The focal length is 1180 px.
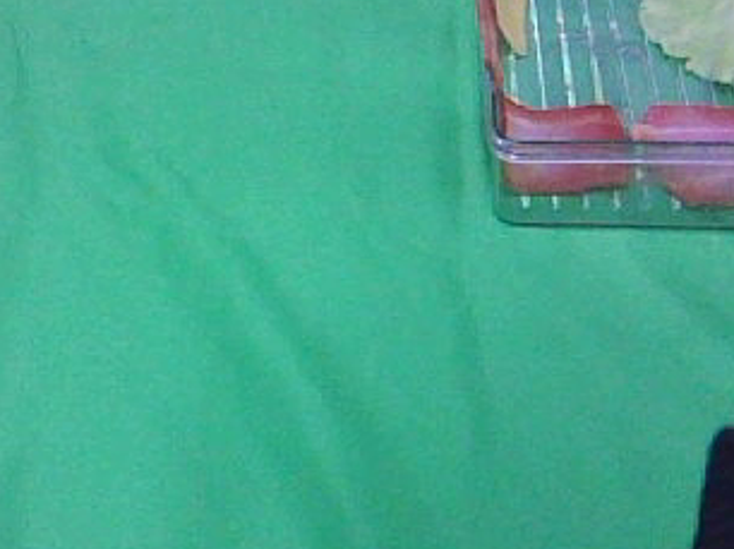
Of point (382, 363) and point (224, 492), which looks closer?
point (224, 492)

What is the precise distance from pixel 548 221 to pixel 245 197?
0.115 metres

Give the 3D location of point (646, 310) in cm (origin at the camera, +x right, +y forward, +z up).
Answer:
(9.7, 43.4, -1.2)

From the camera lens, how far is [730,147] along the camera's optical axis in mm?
427

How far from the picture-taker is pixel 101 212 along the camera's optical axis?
17.90 inches

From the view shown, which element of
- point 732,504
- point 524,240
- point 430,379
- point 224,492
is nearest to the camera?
point 732,504

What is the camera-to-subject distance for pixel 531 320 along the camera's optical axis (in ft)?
1.413

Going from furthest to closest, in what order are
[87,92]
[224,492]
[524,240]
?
[87,92]
[524,240]
[224,492]

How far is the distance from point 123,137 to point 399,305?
13.9 cm

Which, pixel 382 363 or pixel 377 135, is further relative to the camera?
pixel 377 135

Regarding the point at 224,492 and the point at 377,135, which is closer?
the point at 224,492

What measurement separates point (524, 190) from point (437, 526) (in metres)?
0.135

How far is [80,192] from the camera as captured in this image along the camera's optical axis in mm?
460

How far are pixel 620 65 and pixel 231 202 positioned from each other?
0.572ft

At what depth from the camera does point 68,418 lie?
15.78 inches

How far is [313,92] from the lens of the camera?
49.7cm

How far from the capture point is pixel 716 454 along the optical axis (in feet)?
0.410

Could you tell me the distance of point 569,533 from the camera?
0.384m

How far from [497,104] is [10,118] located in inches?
7.95

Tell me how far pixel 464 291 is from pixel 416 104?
0.096 m

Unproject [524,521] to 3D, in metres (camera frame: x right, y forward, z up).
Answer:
(0.048, 0.385, -0.077)

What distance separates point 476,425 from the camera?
404 mm

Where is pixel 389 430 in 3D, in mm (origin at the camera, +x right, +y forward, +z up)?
(7, 402, -52)
